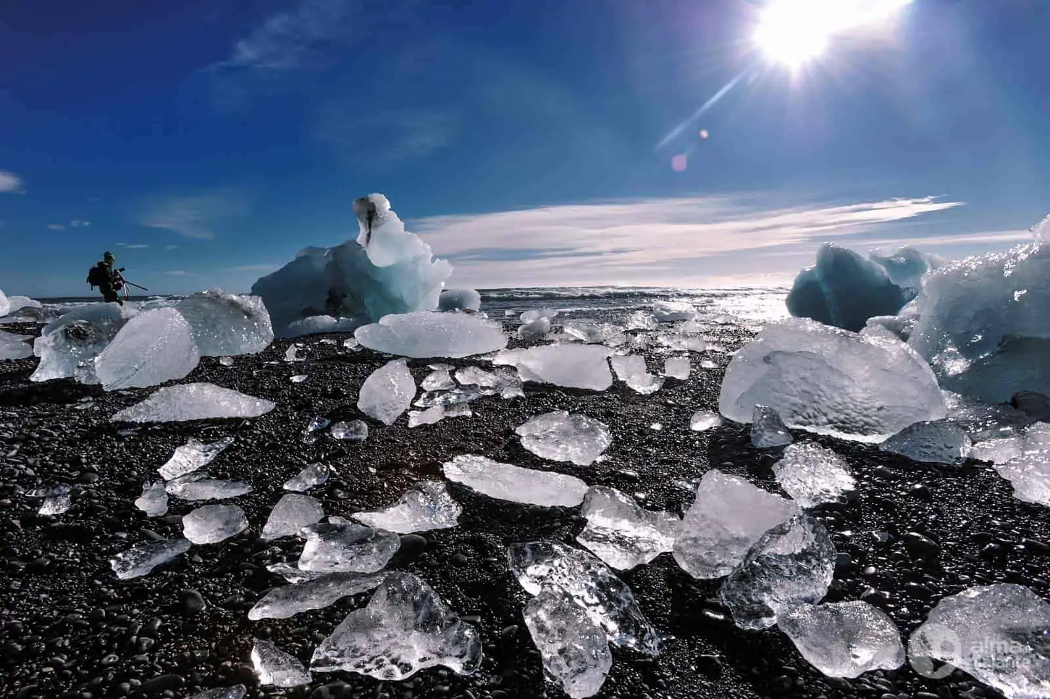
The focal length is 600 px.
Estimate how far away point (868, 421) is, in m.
1.989
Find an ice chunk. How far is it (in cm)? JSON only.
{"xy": [832, 381], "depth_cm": 206.7}
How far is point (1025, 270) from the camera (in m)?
2.526
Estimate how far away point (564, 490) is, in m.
1.608
